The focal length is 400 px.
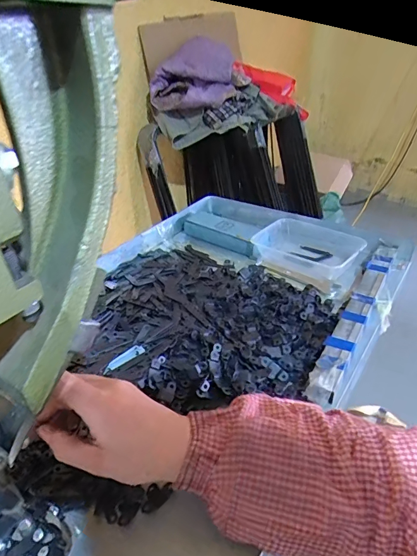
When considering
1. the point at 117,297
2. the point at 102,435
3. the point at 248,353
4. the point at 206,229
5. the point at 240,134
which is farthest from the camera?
the point at 240,134

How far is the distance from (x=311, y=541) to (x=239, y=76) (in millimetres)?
1413

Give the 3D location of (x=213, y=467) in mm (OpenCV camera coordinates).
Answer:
(4, 145, 307)

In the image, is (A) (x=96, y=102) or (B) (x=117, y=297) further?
(B) (x=117, y=297)

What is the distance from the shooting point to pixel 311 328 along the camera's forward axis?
0.50 m

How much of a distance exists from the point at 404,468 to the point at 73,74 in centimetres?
34.0

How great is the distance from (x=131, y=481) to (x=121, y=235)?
135.0 cm

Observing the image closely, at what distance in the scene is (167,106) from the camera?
147.4 cm

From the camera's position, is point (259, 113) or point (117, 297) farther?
point (259, 113)

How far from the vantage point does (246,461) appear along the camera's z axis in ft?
1.02

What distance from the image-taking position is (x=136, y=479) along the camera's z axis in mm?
309

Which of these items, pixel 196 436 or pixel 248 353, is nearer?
pixel 196 436

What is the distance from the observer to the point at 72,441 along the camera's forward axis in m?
0.31

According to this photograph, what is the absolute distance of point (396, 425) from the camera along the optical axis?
996 millimetres

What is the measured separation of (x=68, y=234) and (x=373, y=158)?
2.71 meters

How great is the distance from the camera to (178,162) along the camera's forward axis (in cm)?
176.4

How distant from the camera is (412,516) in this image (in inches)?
11.14

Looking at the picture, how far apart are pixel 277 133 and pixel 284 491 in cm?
166.6

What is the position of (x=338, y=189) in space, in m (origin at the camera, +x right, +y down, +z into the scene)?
(0.857, -0.579, 2.644)

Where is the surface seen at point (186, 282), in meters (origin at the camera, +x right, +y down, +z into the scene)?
(-0.034, 0.007, 0.611)

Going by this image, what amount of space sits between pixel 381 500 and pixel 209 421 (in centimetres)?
13.9

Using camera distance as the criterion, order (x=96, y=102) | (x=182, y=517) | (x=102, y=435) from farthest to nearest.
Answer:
1. (x=182, y=517)
2. (x=102, y=435)
3. (x=96, y=102)

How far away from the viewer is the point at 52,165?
0.23 meters
